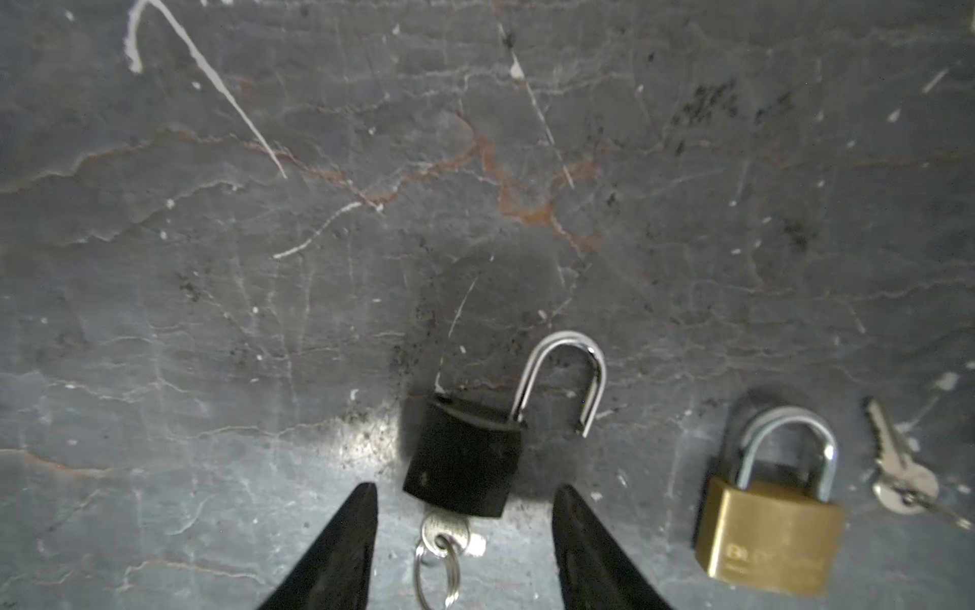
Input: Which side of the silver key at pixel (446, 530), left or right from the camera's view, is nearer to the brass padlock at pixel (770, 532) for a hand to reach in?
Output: right
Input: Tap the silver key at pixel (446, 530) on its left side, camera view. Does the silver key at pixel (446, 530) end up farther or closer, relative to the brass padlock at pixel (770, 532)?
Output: closer
